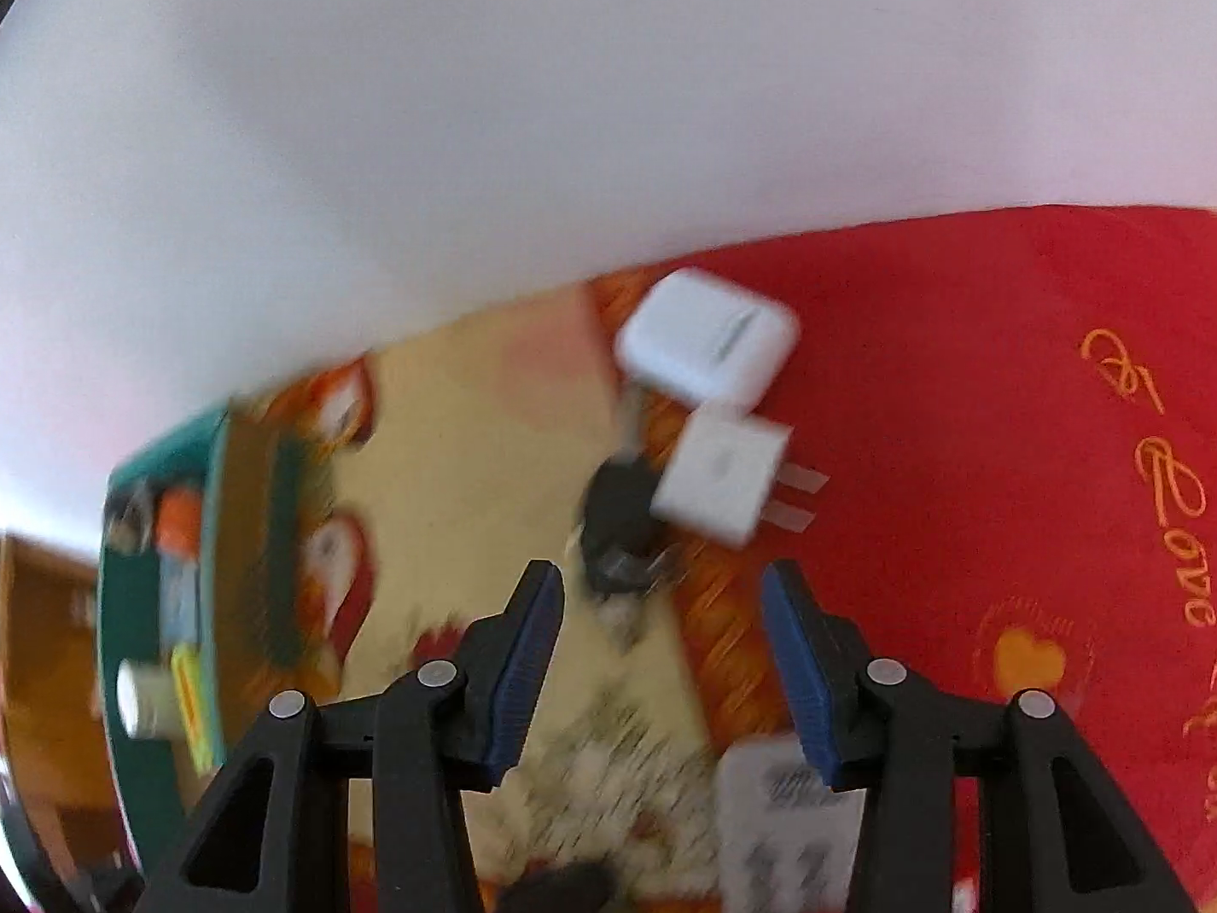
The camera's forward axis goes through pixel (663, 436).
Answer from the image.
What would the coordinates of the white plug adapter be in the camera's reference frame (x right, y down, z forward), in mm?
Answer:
18, 12, 151
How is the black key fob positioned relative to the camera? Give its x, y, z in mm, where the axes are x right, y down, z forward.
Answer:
-14, 23, 163
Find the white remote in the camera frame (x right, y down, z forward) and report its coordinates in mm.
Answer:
33, 110, 115
